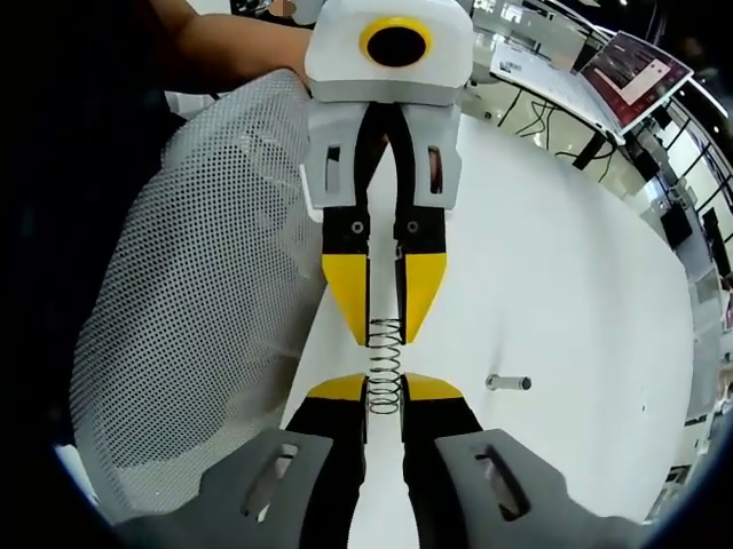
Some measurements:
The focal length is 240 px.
Input: Pick the nearer of the point at x=316, y=368 and the point at x=249, y=142. Tell me briefly.
Output: Closer: the point at x=249, y=142
Input: In this picture, how far from the camera is the point at x=381, y=196? A rough figure will do. Tell me briefly.
Output: 0.28 metres or so.
Input: Can you tell if the point at x=553, y=177 is closer to the camera than the point at x=341, y=198? Yes or no?
Output: no
Input: What's the depth of the point at x=489, y=138 in this frame? A rough figure will do. Answer in a sentence.
Output: The point at x=489, y=138 sits about 0.36 metres away.
